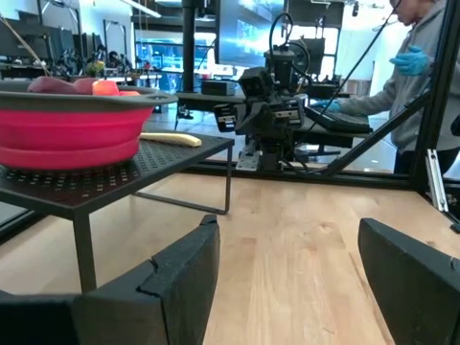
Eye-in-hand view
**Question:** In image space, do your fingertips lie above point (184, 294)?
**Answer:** Yes.

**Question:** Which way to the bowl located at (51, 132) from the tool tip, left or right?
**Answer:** I'd say left.

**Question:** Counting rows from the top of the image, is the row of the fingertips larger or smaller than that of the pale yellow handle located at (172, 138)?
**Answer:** The row number is larger for the fingertips.

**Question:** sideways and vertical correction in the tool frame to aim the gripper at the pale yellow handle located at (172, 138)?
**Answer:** Move 14.0 cm left and 5.0 cm down.

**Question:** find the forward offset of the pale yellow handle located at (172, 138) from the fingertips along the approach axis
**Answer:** Approx. 35.7 cm.

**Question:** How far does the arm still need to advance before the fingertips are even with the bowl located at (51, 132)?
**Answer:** 16.8 cm more.

